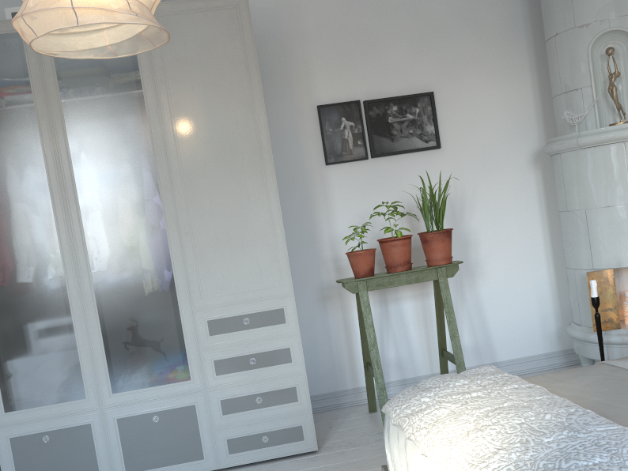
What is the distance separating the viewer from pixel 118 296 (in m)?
5.76

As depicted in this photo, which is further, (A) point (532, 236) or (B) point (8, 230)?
(B) point (8, 230)

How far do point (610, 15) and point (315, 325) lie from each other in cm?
225

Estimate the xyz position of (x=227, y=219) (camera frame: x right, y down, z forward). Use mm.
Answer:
(-401, -74, 3266)

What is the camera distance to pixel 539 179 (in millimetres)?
4201

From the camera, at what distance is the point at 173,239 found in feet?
10.6

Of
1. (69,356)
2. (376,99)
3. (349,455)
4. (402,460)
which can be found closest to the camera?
(402,460)

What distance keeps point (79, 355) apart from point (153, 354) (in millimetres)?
2432

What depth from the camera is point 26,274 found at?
5.65 metres

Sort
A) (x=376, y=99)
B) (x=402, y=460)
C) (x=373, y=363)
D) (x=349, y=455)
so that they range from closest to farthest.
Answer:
(x=402, y=460)
(x=349, y=455)
(x=373, y=363)
(x=376, y=99)

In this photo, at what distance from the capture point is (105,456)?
321 centimetres

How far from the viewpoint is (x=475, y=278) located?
4.16 metres

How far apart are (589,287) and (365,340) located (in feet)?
3.90

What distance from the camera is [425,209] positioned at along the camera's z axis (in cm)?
361

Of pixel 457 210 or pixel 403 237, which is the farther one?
pixel 457 210

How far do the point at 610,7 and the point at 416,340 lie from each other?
2055 millimetres

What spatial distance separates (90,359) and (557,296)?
2.70 meters

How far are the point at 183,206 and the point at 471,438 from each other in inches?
80.6

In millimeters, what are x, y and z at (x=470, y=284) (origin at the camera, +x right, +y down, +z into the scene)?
(932, 295, 4160)

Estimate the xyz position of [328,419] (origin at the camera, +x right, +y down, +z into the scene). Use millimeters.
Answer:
(81, 1018, 3844)

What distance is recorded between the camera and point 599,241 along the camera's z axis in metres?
3.58

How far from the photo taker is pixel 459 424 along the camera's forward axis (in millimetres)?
1622

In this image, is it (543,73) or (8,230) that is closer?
(543,73)
